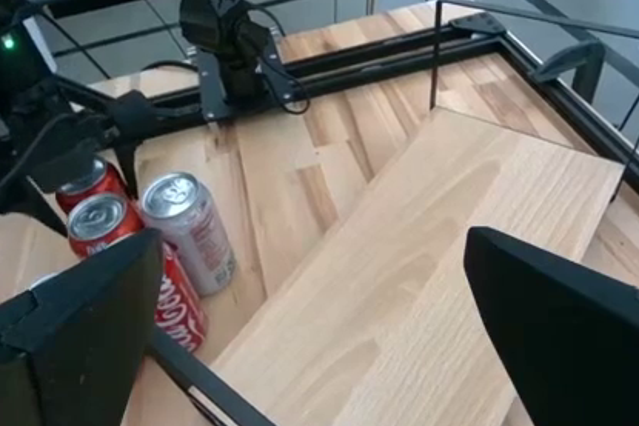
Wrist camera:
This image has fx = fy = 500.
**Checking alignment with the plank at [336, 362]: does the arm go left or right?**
right

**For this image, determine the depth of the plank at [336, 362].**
15.3in

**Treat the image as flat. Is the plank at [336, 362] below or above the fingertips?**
below

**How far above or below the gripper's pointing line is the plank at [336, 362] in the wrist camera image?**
down: 9.0in

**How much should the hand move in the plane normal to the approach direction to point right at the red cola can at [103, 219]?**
left: 6.3in / down: 5.7in

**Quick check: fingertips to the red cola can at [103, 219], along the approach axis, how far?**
11.5in

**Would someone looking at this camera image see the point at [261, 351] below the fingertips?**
yes

